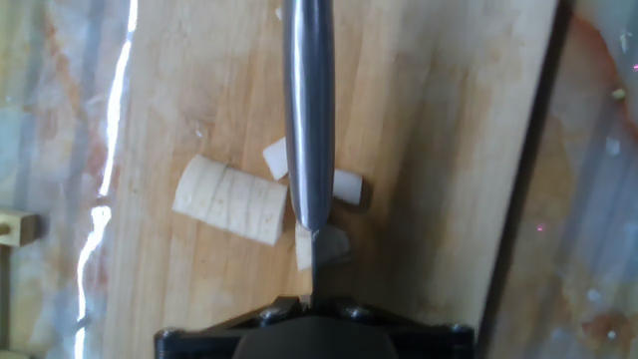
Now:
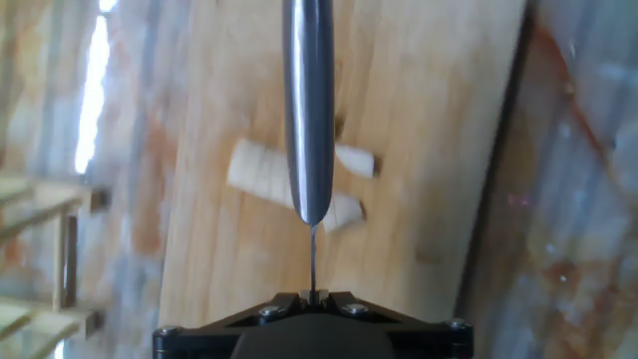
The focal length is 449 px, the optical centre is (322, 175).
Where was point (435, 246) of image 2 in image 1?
[442, 294]
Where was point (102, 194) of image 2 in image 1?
[36, 222]
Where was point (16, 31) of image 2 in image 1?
out of view
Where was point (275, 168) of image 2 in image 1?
[237, 191]
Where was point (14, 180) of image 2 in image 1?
out of view
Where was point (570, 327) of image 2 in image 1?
out of view
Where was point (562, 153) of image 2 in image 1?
[609, 174]
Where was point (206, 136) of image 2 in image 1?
[155, 152]
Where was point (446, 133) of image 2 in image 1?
[455, 149]
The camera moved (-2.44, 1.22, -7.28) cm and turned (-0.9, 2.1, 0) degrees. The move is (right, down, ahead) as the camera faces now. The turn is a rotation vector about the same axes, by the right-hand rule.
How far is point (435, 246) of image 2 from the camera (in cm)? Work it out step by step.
Match in image 1: (442, 294)
Lens distortion: small
With the camera's turn undone = (442, 294) rotated by (0.9, -2.1, 0) degrees = (424, 285)
Disparity in y = 285 − 246 = 39 px
Pixels from centre = 285 − 175 = 110 px
Depth = (focal length × move down − pixels from centre × move ahead) ÷ disparity = (449 × 1.22 − 110 × (-7.28)) ÷ 39 = (547.78 − (-800.8)) ÷ 39 = 1348.58 ÷ 39 = 34.6 cm
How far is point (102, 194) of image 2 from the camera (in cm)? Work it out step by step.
Match in image 1: (36, 222)
Lens distortion: small
With the camera's turn undone = (36, 222) rotated by (0.9, -2.1, 0) degrees = (13, 216)
Disparity in x = 13 − 102 = -89 px
Pixels from centre = 13 − 322 = -309 px
Depth = (focal length × move right − pixels from centre × move ahead) ÷ disparity = (449 × (-2.44) − (-309) × (-7.28)) ÷ (-89) = (-1095.56 − 2249.52) ÷ (-89) = -3345.08 ÷ (-89) = 37.6 cm
